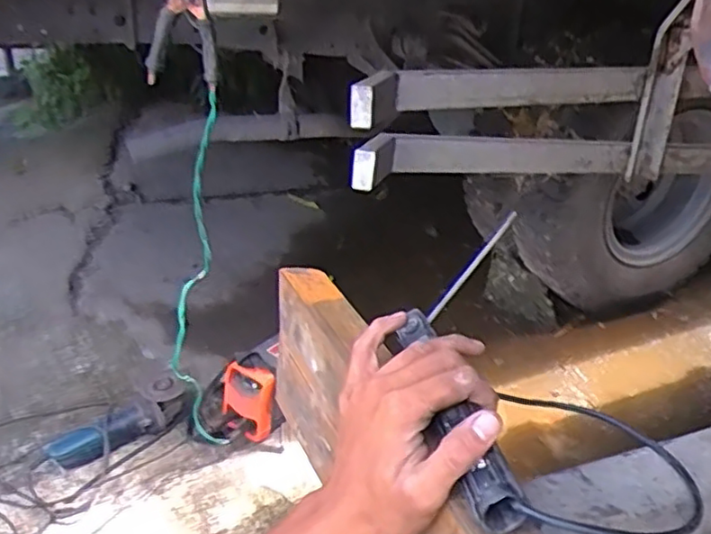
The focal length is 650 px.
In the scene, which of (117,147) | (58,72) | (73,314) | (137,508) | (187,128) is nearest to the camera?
(137,508)

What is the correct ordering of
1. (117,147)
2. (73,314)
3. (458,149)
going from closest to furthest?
(458,149) < (73,314) < (117,147)

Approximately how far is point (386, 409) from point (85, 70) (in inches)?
96.51

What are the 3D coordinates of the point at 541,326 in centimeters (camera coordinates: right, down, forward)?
(52.0, 16.6, 180.4)

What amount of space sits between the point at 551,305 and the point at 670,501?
1473mm

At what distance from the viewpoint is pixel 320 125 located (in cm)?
157.5

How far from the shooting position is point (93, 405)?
1.384m

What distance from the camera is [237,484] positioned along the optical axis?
1258 millimetres

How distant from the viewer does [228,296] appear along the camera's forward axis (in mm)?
1790

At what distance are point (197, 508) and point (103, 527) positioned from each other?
16.3 centimetres

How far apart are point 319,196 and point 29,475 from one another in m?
1.492

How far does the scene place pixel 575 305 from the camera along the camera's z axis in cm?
181.5

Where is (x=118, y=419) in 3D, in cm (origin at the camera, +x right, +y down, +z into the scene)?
(-47.3, 30.4, 130.7)

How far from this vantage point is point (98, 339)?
1.594m

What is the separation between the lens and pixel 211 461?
4.217 feet

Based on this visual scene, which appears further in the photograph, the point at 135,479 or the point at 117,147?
the point at 117,147

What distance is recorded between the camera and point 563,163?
3.484 feet

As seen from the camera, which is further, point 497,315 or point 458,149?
point 497,315

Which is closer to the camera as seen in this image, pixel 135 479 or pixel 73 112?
pixel 135 479

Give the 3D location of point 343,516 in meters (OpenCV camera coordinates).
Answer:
(-0.007, 0.149, 0.387)

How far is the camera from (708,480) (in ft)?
1.273

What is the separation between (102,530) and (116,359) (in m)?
0.460

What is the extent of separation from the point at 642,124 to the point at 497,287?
2.556ft
